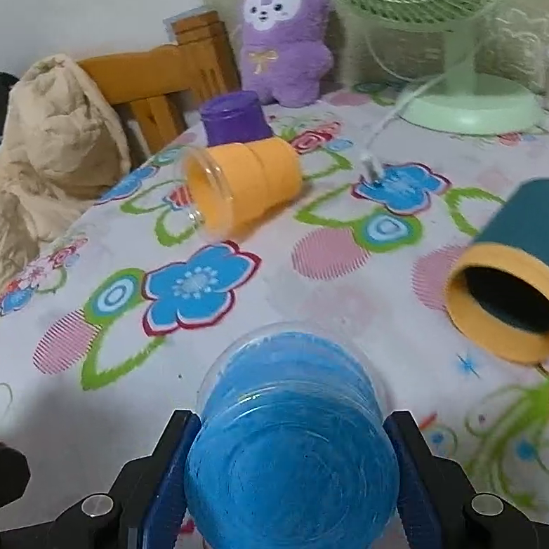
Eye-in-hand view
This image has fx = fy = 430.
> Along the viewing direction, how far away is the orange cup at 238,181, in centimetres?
~28.5 centimetres
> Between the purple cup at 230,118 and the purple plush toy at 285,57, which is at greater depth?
The purple plush toy
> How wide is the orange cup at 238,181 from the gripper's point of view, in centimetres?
~6.3 centimetres
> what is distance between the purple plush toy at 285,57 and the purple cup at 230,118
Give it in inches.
~8.6 inches
